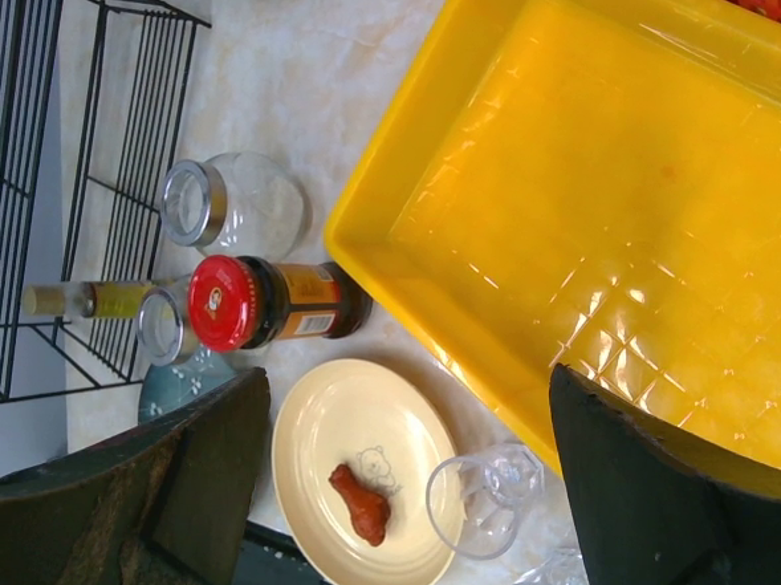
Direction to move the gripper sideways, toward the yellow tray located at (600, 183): right.
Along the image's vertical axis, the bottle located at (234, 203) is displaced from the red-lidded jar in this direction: up.
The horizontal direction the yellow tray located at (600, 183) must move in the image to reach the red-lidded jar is left.
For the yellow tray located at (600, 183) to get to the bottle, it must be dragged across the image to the left.
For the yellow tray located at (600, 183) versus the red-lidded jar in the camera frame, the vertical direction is up.
